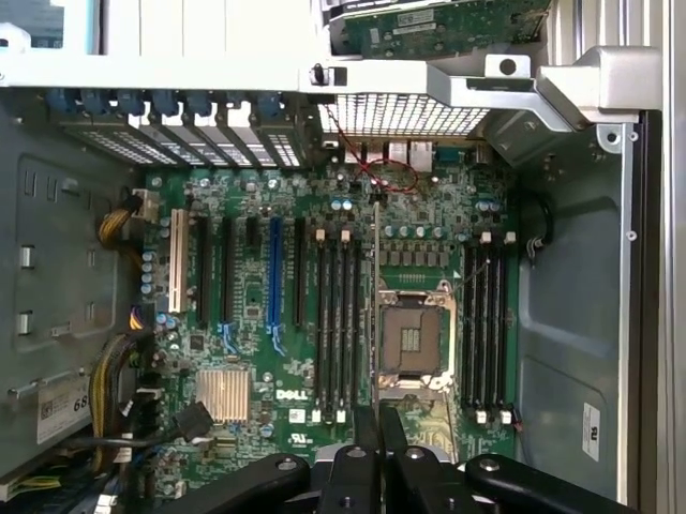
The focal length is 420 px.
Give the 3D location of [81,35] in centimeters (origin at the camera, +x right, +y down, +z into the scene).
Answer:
(-21.8, -18.9, 34.9)

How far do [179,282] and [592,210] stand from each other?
30.4 cm

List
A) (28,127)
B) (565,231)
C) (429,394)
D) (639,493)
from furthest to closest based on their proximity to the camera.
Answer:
1. (429,394)
2. (565,231)
3. (28,127)
4. (639,493)

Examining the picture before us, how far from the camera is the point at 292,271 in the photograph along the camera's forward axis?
1.186 feet

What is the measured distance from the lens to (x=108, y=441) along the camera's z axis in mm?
277

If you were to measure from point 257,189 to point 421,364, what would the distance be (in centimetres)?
20.6

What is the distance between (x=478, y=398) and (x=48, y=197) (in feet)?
1.144

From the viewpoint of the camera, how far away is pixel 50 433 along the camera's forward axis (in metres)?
0.268

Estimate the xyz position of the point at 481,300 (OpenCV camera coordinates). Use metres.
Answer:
(0.119, 0.033, 0.358)

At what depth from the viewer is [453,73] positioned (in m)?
0.381

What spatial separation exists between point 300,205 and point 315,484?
0.942ft

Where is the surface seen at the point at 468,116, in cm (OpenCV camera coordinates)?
(8.5, -9.8, 28.3)

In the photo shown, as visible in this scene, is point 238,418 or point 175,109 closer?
point 175,109

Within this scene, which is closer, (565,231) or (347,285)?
(565,231)

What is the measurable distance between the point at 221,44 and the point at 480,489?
15.97 inches

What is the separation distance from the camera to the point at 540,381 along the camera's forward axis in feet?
1.043

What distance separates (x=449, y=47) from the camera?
34.2 centimetres

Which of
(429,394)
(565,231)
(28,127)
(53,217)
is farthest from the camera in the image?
(429,394)

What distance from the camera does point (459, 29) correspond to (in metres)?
0.320

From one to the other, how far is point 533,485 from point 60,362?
11.43 inches

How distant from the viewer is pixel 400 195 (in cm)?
36.2

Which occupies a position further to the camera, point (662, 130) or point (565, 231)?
point (565, 231)

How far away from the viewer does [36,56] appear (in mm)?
211
